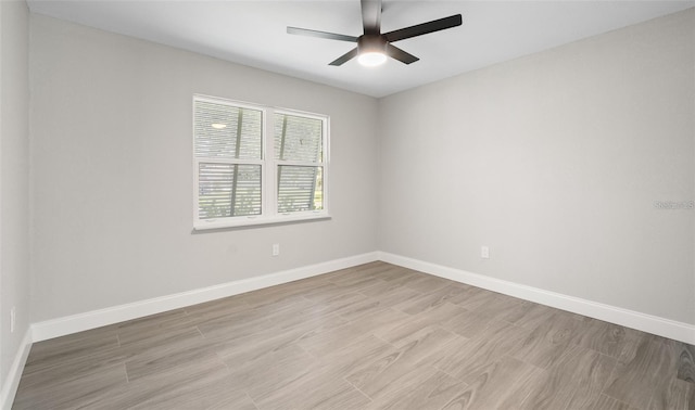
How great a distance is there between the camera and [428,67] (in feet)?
11.5

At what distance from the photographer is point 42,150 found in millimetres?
2369

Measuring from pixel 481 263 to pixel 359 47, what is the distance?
276 cm

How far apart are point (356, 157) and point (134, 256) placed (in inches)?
118

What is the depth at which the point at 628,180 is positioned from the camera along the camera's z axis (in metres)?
2.60

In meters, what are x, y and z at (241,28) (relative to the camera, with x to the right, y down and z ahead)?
(-0.93, -1.54, 2.63)

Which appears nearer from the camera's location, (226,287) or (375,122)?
(226,287)

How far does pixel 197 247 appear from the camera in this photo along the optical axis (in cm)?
313

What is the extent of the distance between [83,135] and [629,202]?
468 centimetres

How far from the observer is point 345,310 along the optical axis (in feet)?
9.70

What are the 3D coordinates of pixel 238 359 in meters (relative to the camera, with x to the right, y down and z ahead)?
(-0.77, 1.09, 2.13)

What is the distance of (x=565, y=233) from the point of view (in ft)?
9.70

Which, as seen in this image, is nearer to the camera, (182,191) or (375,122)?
(182,191)

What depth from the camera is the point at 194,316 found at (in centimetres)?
282

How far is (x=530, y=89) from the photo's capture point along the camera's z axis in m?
3.15

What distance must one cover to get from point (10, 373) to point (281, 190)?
2.70 meters

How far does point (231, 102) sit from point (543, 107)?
3306 millimetres

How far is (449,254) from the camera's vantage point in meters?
3.95

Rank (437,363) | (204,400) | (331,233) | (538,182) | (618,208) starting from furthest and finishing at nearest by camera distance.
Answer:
(331,233)
(538,182)
(618,208)
(437,363)
(204,400)

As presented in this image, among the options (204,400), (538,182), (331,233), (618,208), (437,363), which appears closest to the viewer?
(204,400)

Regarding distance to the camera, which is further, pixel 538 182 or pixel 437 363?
pixel 538 182

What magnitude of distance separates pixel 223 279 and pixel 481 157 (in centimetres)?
328

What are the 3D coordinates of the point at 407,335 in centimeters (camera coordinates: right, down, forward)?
(49, 107, 245)
